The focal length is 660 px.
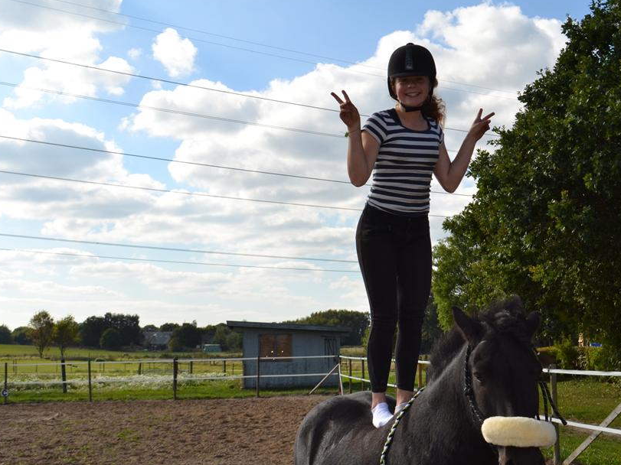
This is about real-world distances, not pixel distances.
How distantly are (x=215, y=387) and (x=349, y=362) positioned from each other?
9.19 metres

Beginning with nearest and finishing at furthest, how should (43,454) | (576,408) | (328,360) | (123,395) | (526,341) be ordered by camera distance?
(526,341), (43,454), (576,408), (123,395), (328,360)

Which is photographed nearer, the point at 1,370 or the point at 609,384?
the point at 609,384

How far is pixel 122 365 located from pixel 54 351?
2745 centimetres

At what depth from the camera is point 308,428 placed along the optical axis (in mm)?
3748

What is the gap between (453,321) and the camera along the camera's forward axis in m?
2.30

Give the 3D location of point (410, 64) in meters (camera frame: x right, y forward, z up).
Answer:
(0.48, 3.18, 0.81)

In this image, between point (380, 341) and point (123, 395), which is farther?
point (123, 395)

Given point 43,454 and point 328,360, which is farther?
point 328,360

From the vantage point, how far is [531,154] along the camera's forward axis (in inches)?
647

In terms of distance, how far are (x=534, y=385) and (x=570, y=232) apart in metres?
13.9

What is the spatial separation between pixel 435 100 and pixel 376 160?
54 cm

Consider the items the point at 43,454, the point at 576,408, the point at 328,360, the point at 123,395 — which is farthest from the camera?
the point at 328,360

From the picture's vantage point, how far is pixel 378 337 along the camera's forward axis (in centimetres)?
308

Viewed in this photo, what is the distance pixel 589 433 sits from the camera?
11.9 m

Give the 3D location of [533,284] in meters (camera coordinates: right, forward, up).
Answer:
(6.53, 19.04, -1.54)

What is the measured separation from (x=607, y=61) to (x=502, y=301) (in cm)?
1590

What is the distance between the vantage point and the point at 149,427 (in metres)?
14.3

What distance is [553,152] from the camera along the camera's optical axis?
49.7 ft

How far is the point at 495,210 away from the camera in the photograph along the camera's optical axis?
1762 centimetres

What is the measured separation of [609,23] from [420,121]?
54.0 ft

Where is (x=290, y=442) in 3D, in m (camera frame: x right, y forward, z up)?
(-0.36, 12.11, -3.84)

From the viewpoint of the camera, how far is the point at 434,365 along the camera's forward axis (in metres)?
2.51
